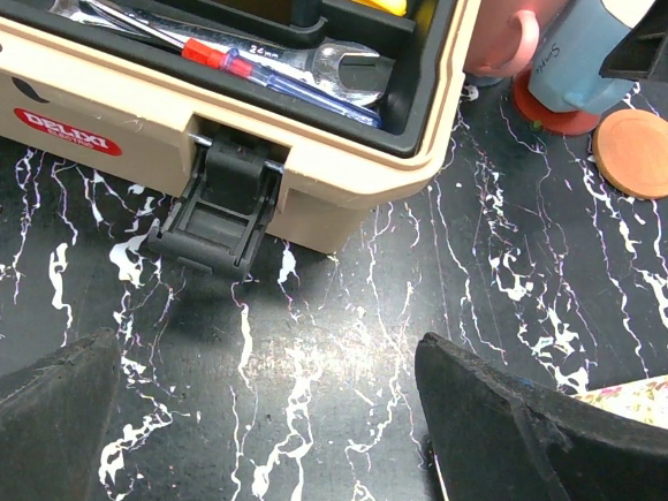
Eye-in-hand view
For the red coaster seen at column 572, row 123 to come late in a sideways sweep across the picture, which side should the sweep start on, right or left?
(A) left (B) right
-> A
In a per-half count of items, which half's total, left or right, does the red coaster seen at column 572, row 123 not add to?
(A) left (B) right
-> A
